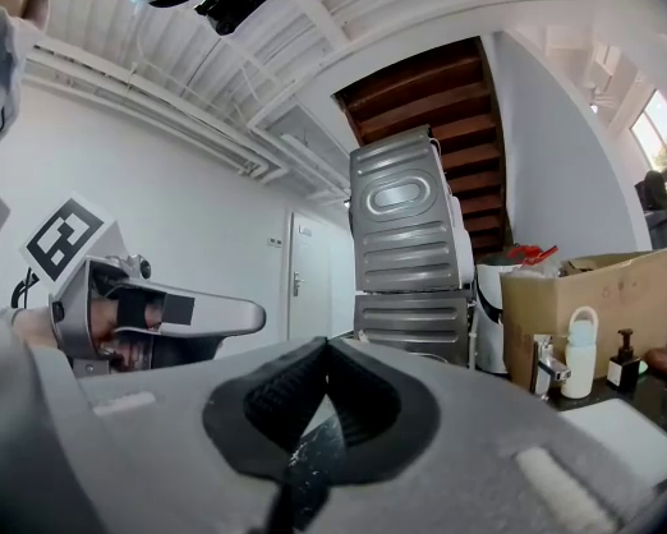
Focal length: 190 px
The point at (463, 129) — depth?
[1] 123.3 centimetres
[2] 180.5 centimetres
1
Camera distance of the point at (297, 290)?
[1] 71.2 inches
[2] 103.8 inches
2
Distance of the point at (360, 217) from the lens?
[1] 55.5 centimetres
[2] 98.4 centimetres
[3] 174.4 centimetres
2
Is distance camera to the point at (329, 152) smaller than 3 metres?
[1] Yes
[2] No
1
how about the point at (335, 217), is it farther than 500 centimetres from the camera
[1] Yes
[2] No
2
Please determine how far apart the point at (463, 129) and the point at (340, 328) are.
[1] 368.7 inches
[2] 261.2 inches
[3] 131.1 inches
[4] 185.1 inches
3
